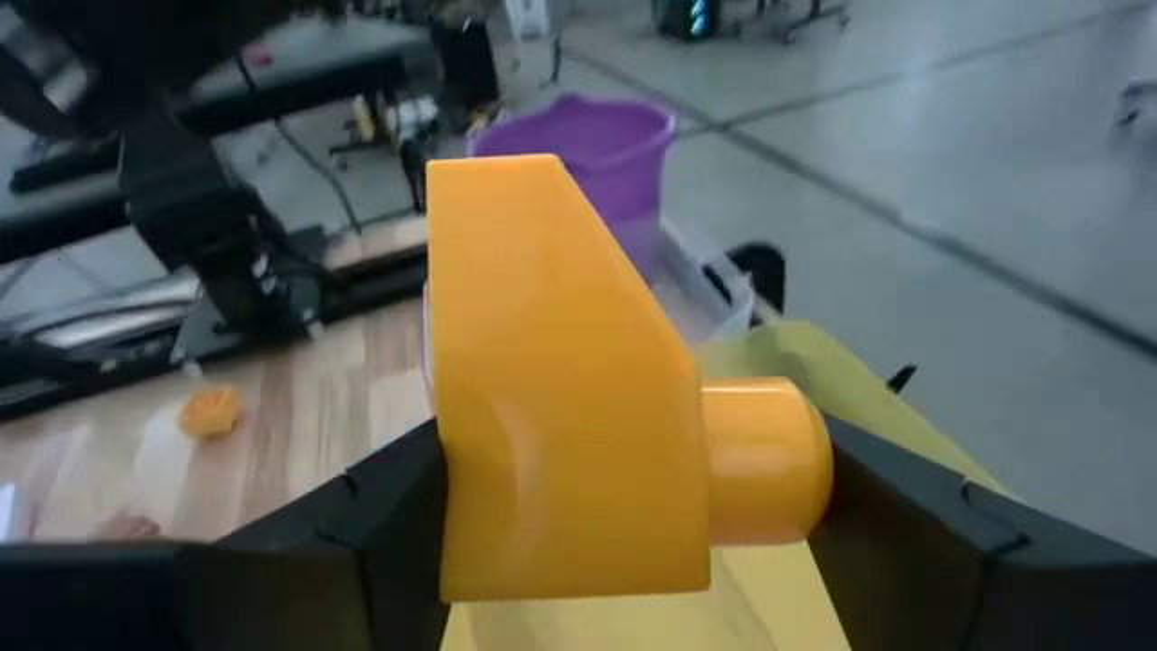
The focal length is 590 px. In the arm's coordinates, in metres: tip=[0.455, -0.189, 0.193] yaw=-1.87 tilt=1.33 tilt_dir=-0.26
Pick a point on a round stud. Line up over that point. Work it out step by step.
Round stud: pixel (769, 460)
Where the gripper would land: (636, 427)
Gap right in the picture ≈ 0.019 m
Gap up in the picture ≈ -0.021 m
Picture right, in the arm's axes = (cos(yaw), sin(yaw)) = (cos(-1.87), sin(-1.87)) = (-0.295, -0.956)
Picture up, in the arm's axes = (-sin(yaw), cos(yaw)) = (0.956, -0.295)
Move = gap right × picture right + gap up × picture up = 0.019 × (-0.295, -0.956) + (-0.021) × (0.956, -0.295) = (-0.026, -0.012) m
New position = tip + move = (0.455, -0.189) + (-0.026, -0.012) = (0.429, -0.201) m
Length of the move = √((-0.026)² + (-0.012)²) = 0.029 m
Lined up before the move (within 0.02 m)? 0.029 ≥ 0.02, so no
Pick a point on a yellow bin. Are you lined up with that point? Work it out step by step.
Yellow bin: pixel (756, 601)
Where the gripper would land: (636, 427)
Gap right in the picture ≈ 0.045 m
Gap up in the picture ≈ 0.079 m, ignoring height (the point only appears below the landing spot because of the viewpoint)
Picture right, in the arm's axes = (cos(yaw), sin(yaw)) = (cos(-1.87), sin(-1.87)) = (-0.295, -0.956)
Picture up, in the arm's axes = (-sin(yaw), cos(yaw)) = (0.956, -0.295)
Move = gap right × picture right + gap up × picture up = 0.045 × (-0.295, -0.956) + 0.079 × (0.956, -0.295) = (0.062, -0.066) m
New position = tip + move = (0.455, -0.189) + (0.062, -0.066) = (0.517, -0.255) m
Length of the move = √(0.062² + (-0.066)²) = 0.091 m
Lined up (within 0.02 m)? 0.091 ≥ 0.02, so no
